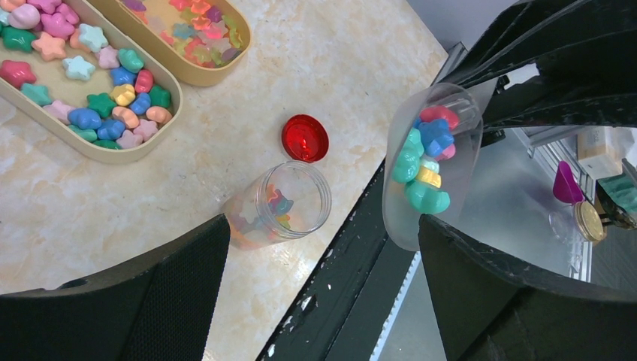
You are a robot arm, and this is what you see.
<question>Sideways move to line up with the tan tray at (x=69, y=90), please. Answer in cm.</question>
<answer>23.4 cm left</answer>
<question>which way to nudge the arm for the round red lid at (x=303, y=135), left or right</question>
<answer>left</answer>
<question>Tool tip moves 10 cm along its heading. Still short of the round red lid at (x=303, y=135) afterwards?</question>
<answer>yes</answer>
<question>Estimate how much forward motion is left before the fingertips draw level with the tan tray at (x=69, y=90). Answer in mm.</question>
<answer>171 mm</answer>
